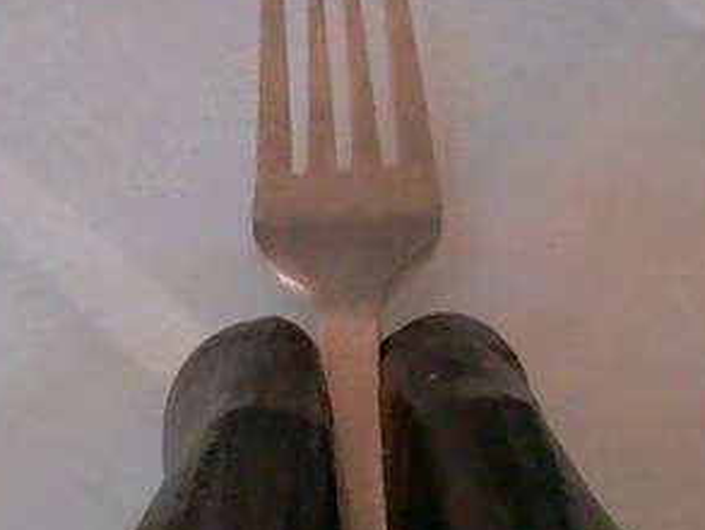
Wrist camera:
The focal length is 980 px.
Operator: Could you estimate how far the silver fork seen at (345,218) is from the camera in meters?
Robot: 0.122 metres.
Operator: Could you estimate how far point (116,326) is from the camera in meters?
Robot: 0.120 metres.
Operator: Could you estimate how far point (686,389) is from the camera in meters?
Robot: 0.105 metres.
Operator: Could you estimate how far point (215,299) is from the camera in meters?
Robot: 0.119 metres.
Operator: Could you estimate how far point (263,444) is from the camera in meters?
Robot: 0.071 metres.
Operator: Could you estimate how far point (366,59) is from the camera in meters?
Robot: 0.145 metres.
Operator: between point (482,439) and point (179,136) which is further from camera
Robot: Point (179,136).
